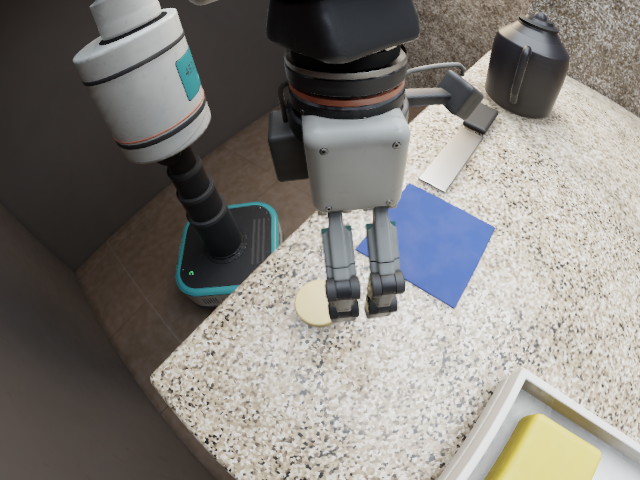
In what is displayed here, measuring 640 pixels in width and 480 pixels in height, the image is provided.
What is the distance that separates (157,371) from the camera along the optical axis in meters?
0.416

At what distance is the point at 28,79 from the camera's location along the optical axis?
889 mm

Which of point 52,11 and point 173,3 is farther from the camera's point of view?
point 173,3

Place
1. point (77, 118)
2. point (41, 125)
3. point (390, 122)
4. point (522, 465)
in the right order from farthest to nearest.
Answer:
point (77, 118), point (41, 125), point (522, 465), point (390, 122)

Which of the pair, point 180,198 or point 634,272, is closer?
point 634,272

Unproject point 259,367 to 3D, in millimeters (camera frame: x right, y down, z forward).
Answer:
(-83, 175, 415)

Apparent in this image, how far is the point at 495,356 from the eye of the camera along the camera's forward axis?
38.8 centimetres

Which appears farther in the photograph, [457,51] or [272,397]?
[457,51]

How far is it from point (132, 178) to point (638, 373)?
2.207m

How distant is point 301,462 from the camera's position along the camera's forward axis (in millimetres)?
337

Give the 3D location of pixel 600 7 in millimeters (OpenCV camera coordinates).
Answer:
(944, -782, 577)

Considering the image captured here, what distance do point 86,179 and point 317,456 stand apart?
5.792 feet

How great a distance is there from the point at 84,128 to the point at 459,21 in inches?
89.61

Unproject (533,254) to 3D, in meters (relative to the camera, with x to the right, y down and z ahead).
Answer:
(0.368, 0.025, 0.471)

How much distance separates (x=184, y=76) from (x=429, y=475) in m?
0.914

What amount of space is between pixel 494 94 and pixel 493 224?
0.439 meters

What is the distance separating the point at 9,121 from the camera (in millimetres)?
905

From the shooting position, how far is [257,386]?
0.399m

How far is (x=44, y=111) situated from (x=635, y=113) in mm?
2498

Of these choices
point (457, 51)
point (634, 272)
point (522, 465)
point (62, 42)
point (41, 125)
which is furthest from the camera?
point (457, 51)

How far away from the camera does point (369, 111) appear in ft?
0.468

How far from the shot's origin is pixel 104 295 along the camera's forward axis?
148.4 cm

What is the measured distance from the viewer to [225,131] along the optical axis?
6.746 ft
